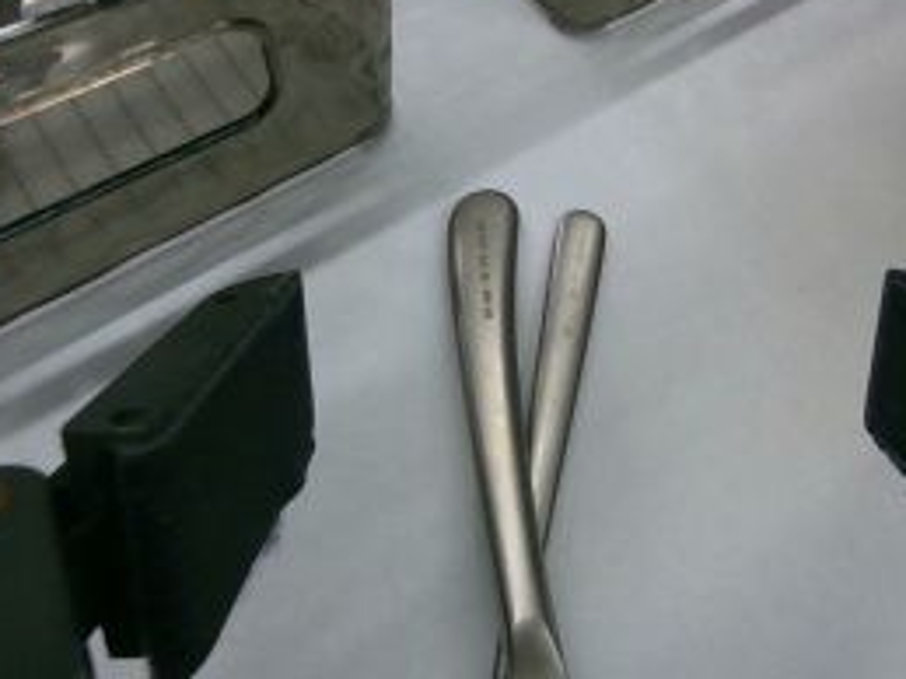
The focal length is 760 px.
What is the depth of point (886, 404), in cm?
9.4
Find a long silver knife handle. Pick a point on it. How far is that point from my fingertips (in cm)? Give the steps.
Where the fingertips would meet: pixel (596, 309), depth ≈ 11.4 cm
Long silver knife handle: pixel (575, 267), depth ≈ 19.8 cm
Ahead = object depth − fingertip depth = 19.8 − 11.4 = 8.4 cm
Right of the fingertips ≈ 0.2 cm
Down from the fingertips ≈ -0.5 cm
Total distance = √(ahead² + right² + down²) = √(8.4² + 0.2² + (-0.5)²) = 8.4 cm
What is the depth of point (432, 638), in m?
0.155
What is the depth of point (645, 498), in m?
0.174
